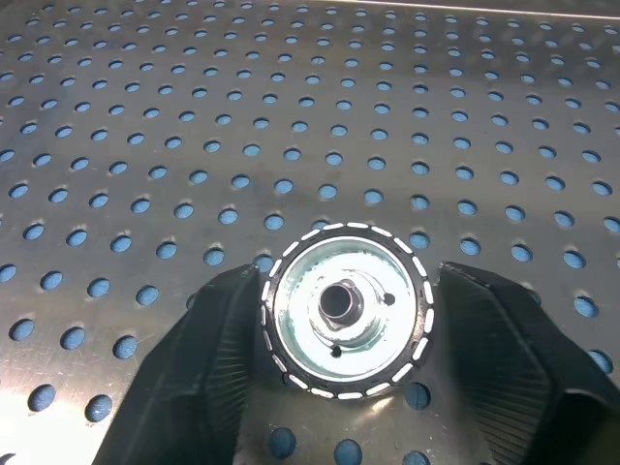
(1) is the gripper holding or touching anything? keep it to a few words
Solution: a round metal part, between its fingers
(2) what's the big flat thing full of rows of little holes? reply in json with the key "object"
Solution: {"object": "perforated metal sheet"}
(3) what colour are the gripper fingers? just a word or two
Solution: black
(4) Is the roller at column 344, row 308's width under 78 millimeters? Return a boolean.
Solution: true
